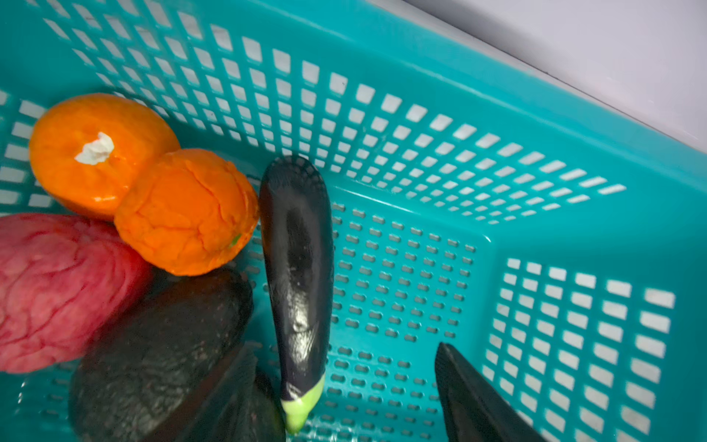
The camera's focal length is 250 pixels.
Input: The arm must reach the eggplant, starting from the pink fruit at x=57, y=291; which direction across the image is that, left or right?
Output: right
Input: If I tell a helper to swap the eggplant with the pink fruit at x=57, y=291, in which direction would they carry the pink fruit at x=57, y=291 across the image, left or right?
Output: right
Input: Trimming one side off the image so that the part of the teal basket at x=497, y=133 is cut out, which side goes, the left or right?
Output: right
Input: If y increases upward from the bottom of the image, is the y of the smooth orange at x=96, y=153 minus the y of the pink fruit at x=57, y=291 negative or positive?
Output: positive
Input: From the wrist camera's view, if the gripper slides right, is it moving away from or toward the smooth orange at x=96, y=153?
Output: away from
